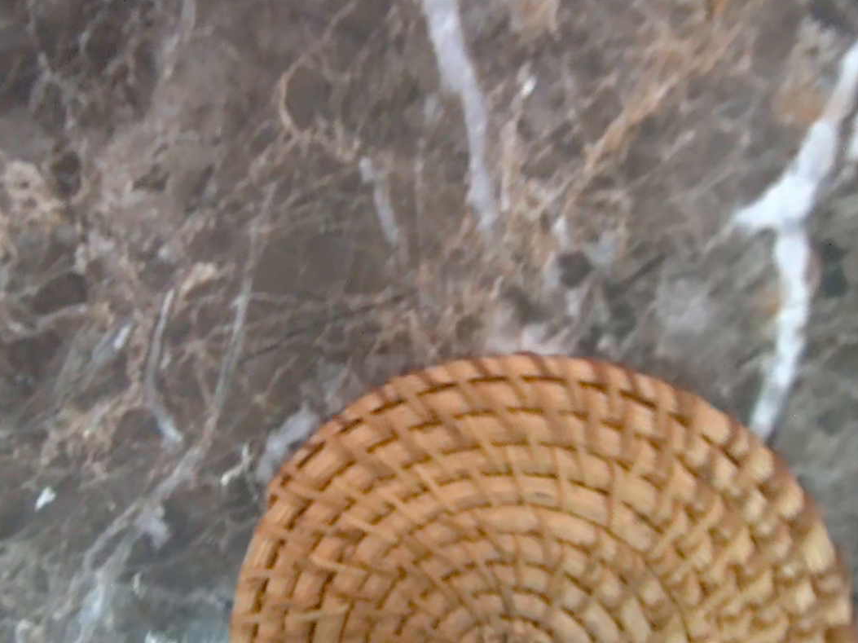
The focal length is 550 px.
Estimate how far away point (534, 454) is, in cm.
9.0
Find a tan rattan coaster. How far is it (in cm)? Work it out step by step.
Location: (534, 516)
Edge pixels: (233, 616), (852, 616)
Span in the image = 852 − 233 = 619 px
True span ≈ 10.5 cm
Distance = focal length × true span ÷ span in the image = 550 × 10.5 ÷ 619 = 9.3 cm
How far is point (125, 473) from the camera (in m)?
0.10
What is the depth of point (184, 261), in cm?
9.9
